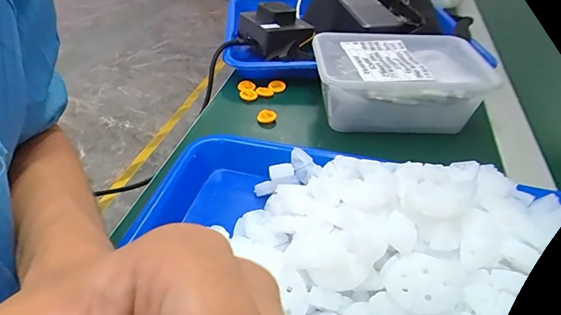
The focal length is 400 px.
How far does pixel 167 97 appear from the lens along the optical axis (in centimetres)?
174.5

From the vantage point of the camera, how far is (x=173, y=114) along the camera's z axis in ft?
5.28

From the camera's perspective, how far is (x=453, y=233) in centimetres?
23.0

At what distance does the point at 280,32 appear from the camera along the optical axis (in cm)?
50.5

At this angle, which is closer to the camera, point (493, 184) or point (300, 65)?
point (493, 184)

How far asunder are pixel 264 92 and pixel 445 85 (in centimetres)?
19.2

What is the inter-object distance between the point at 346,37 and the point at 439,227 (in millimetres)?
270

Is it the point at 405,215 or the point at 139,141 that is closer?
the point at 405,215

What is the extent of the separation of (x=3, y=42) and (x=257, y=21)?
0.35 m

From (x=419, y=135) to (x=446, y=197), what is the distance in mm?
188

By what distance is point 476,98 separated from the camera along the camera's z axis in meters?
0.38

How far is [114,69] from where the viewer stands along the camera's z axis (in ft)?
6.04

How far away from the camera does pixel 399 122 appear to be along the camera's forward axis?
0.40 metres

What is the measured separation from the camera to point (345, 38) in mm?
439

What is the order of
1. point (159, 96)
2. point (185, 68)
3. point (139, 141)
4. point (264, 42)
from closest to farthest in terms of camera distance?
point (264, 42) → point (139, 141) → point (159, 96) → point (185, 68)

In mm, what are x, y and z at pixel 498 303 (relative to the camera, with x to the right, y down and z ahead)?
(113, 76, 209)

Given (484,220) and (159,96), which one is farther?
(159,96)

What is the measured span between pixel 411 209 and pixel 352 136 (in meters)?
0.18

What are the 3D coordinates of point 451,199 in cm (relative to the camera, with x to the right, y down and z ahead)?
(9.9, 2.4, 23.2)

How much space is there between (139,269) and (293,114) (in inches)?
13.89

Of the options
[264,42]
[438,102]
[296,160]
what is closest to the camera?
[296,160]

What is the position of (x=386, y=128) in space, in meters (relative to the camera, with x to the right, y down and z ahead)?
(0.105, -0.029, 0.402)

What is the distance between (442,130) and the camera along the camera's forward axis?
406mm
